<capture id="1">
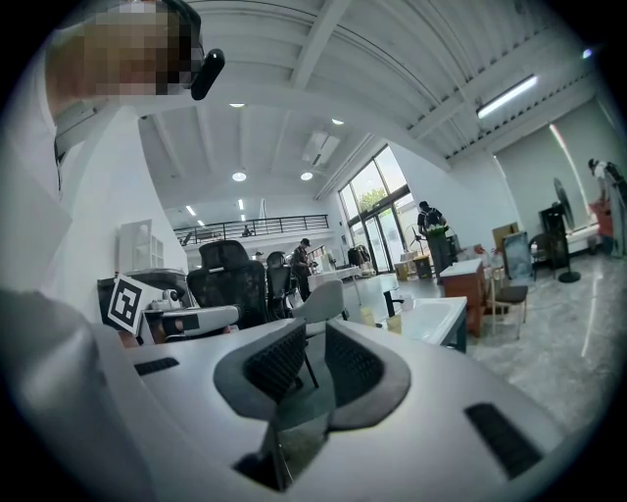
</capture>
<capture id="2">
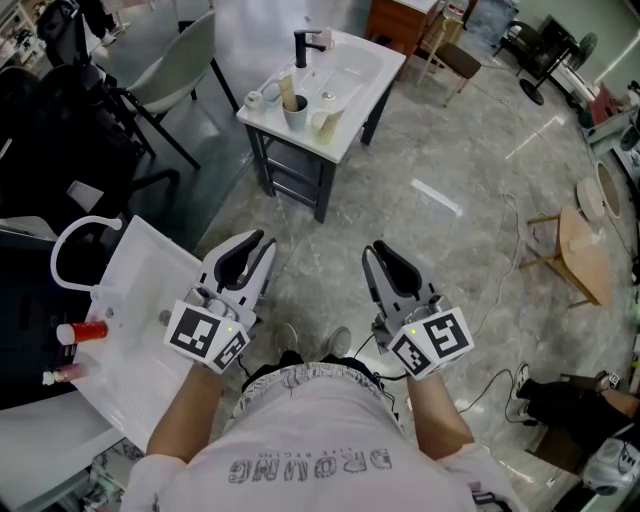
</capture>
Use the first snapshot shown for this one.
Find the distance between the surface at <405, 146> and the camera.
about 1.83 m
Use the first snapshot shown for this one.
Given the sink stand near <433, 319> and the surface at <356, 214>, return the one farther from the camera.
the surface at <356, 214>
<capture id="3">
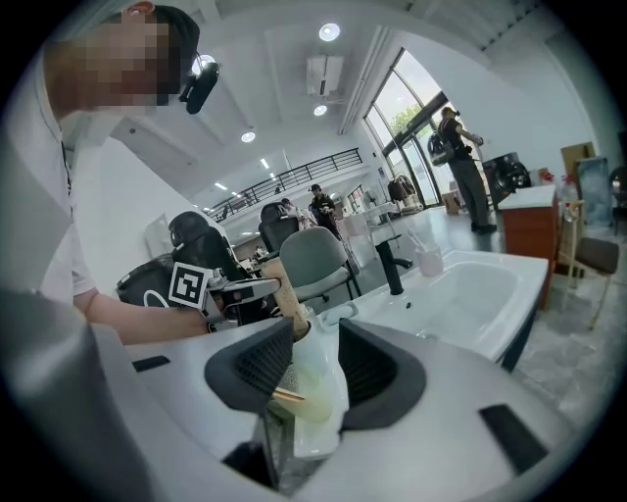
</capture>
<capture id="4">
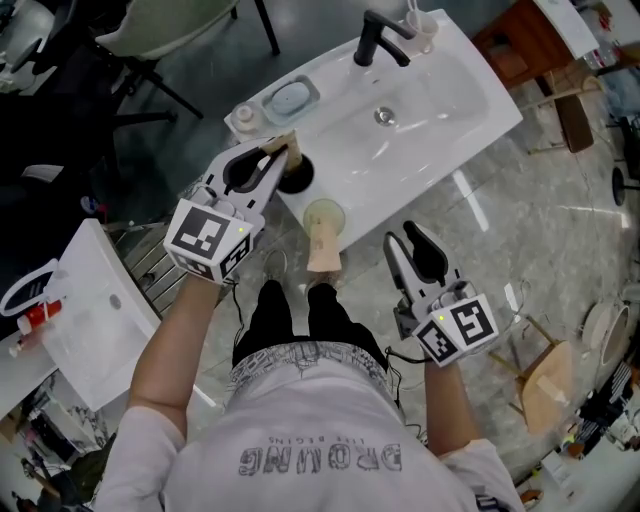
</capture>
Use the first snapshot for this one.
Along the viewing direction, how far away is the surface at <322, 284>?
about 0.94 m
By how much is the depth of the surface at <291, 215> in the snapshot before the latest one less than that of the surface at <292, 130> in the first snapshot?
3.01 m
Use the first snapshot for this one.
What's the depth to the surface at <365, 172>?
about 5.31 m
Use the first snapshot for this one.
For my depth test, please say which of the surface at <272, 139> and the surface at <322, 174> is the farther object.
the surface at <322, 174>
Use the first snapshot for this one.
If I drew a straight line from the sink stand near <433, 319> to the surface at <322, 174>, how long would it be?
about 6.85 m
